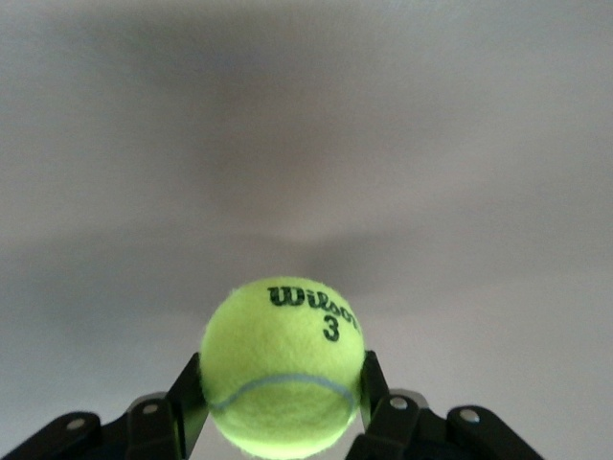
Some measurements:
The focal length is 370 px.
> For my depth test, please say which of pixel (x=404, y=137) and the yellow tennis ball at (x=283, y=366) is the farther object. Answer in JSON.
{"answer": "pixel (x=404, y=137)"}
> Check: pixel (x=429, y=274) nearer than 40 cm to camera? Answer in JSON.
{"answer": true}
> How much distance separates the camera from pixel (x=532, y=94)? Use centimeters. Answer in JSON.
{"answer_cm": 15.7}
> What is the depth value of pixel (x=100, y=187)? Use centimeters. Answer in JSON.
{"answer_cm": 17.9}
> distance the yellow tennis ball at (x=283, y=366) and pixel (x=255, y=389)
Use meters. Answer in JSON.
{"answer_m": 0.011}
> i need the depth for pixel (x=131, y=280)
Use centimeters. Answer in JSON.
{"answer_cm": 20.8}
